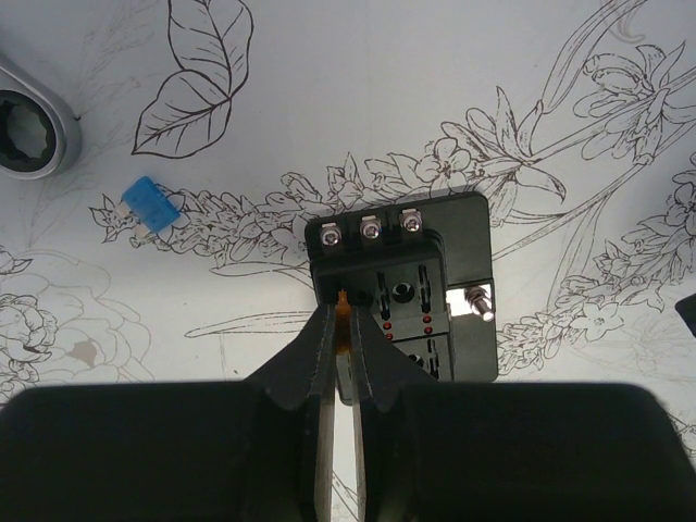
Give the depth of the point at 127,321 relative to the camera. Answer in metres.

Around 0.178 m.

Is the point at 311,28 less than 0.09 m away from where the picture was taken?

Nope.

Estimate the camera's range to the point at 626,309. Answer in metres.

Around 0.183 m.

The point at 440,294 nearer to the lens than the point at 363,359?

Nope.

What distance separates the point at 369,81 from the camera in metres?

Around 0.149 m.

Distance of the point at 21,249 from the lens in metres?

Around 0.166 m.

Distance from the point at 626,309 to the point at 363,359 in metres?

Around 0.148 m.

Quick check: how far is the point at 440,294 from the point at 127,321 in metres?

Around 0.129 m.

